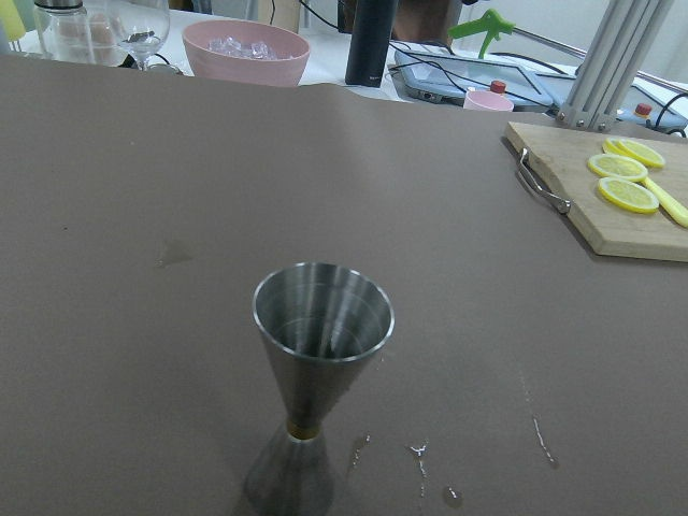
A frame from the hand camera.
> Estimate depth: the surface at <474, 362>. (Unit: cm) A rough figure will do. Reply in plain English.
Looking through the camera, the surface at <474, 362> is about 32 centimetres away.
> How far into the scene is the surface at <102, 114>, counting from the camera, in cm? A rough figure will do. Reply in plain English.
The camera sees the surface at <102, 114> at a depth of 49 centimetres.
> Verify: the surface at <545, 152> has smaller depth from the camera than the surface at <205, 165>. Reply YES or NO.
NO
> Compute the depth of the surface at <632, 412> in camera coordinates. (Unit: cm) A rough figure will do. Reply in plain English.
The surface at <632, 412> appears at a camera distance of 31 centimetres.
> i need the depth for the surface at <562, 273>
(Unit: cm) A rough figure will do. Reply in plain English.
The camera sees the surface at <562, 273> at a depth of 41 centimetres.
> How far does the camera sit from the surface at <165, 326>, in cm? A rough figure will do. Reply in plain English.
The estimated depth of the surface at <165, 326> from the camera is 30 centimetres.
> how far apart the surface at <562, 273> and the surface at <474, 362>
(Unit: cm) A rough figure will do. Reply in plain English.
The real-world distance between the surface at <562, 273> and the surface at <474, 362> is approximately 14 centimetres.
